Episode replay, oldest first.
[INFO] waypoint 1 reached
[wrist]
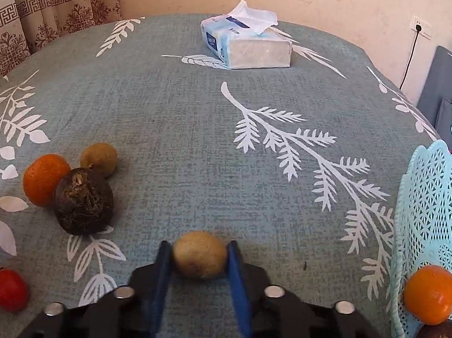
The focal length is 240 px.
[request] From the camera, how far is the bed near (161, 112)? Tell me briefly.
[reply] 210mm or so.
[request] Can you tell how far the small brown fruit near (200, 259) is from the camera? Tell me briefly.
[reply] Roughly 105mm from the viewpoint.
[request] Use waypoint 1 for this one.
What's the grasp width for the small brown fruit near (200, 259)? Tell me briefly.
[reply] My estimate is 26mm.
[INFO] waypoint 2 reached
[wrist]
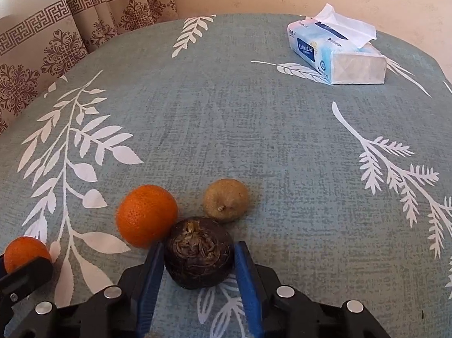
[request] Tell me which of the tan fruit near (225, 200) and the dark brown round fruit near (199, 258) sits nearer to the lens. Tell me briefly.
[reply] The dark brown round fruit, I think.
